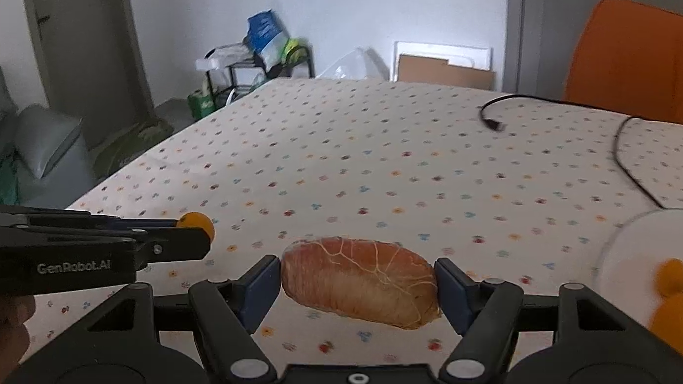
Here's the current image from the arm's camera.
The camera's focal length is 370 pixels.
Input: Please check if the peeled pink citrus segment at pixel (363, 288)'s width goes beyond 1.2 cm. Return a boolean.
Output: True
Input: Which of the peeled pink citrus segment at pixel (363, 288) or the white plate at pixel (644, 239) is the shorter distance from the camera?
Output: The peeled pink citrus segment.
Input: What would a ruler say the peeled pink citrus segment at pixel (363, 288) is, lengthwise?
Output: 5.7 cm.
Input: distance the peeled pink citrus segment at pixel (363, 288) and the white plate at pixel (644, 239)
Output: 18.6 cm.
